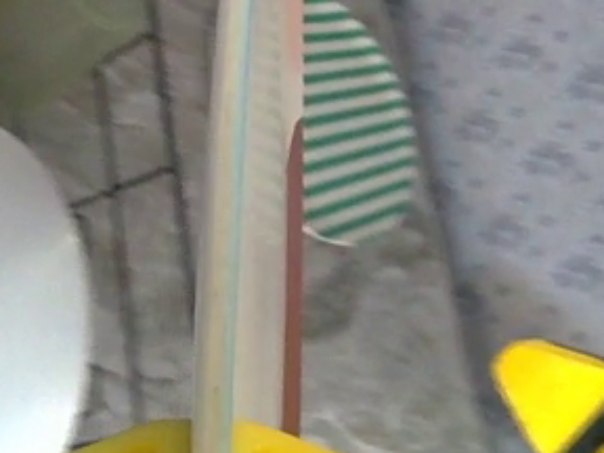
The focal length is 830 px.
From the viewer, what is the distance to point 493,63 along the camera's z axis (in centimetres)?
89.8

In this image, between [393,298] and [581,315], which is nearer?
[393,298]

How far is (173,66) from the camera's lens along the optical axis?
2.109 feet

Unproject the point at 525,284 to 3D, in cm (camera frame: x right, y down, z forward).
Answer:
(22.4, 5.6, 88.0)

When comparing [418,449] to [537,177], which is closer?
[418,449]

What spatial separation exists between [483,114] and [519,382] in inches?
21.20

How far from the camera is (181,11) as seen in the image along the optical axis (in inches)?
26.15

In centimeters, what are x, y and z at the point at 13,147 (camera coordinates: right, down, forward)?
(-12.1, -3.3, 33.4)

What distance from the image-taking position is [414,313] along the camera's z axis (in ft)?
2.61

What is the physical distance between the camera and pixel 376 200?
0.79 m

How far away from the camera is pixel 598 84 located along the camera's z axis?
32.57 inches

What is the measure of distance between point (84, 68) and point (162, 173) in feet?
0.47

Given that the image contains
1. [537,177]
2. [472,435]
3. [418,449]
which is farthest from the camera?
[537,177]

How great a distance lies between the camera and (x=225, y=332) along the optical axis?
73 millimetres

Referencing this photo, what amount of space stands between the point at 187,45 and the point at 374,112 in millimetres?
225

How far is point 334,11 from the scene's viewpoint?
31.69 inches

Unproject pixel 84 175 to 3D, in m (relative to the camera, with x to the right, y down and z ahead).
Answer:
(-0.150, -0.035, 0.555)

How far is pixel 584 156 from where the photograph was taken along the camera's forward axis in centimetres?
83.8

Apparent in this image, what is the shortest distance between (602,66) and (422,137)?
0.689 feet

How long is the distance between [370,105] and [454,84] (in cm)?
16.1

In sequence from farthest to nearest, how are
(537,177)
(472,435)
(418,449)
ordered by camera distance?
(537,177)
(472,435)
(418,449)

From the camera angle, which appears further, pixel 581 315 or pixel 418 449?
pixel 581 315
